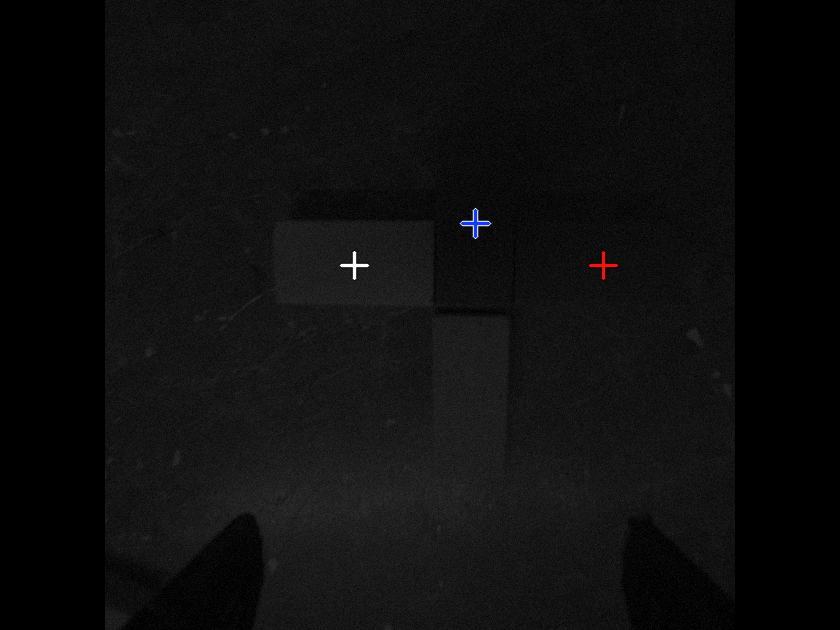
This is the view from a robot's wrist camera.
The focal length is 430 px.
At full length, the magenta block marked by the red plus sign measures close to 6 centimetres.
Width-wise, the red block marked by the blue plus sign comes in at 3 centimetres.
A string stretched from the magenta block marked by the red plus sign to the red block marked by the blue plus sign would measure 5 centimetres.
